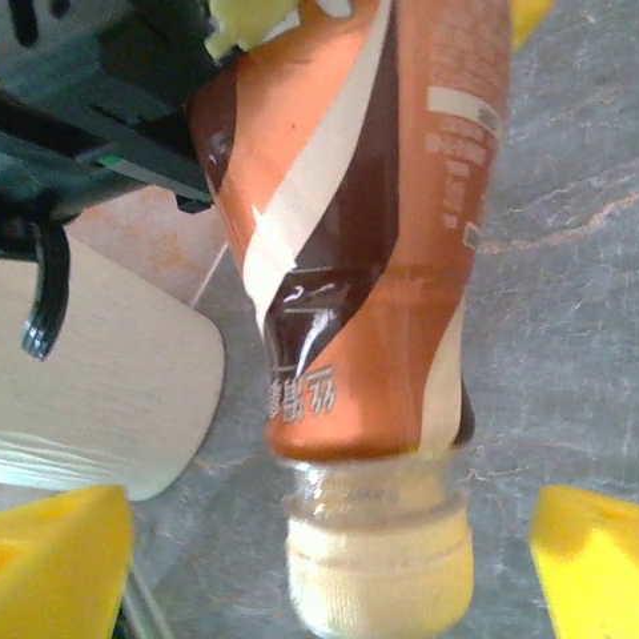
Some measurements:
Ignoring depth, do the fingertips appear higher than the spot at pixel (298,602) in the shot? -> yes
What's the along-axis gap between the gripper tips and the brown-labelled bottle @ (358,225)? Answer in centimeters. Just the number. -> 0.6
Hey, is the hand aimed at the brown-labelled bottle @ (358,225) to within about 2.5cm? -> no
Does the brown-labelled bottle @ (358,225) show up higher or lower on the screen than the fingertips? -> higher
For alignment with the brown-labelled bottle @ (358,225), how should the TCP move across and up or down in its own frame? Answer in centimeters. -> right: 0.4; up: 5.1
